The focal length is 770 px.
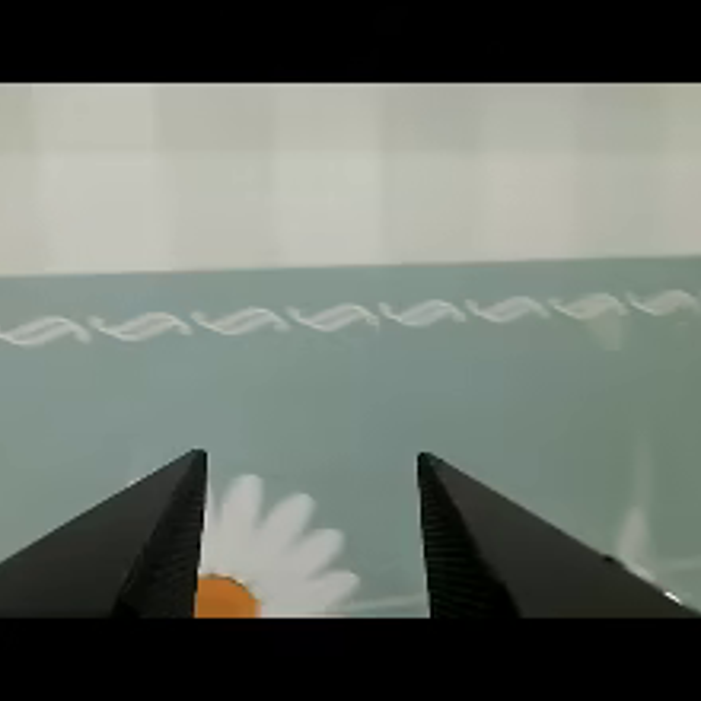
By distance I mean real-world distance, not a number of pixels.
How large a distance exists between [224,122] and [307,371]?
9.4cm

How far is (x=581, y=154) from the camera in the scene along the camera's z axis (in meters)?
0.304

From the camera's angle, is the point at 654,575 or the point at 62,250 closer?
the point at 62,250

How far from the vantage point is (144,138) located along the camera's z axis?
0.854 feet

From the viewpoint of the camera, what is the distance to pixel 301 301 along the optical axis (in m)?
0.283

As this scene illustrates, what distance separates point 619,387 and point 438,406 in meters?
0.081

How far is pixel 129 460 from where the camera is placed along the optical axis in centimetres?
27.6

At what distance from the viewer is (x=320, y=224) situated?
11.05 inches

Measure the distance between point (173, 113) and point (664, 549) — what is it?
0.274m

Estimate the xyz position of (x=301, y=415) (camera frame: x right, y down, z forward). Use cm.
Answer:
(-1.9, 2.5, 29.0)

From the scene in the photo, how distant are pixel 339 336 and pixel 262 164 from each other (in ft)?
0.225

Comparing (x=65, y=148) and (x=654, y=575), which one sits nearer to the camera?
(x=65, y=148)

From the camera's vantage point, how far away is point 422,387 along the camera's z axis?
30.1 cm

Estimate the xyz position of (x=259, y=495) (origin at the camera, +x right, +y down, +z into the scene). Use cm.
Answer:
(-3.5, 5.5, 29.0)

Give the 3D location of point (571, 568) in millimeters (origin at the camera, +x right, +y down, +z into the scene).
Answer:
(23, 23, 80)

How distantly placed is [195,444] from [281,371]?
4.2cm

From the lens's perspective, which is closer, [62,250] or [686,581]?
[62,250]

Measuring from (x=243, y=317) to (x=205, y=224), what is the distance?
3.6 cm

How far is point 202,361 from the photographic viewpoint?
277 millimetres

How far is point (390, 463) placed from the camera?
11.91 inches

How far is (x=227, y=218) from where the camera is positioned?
0.272 m
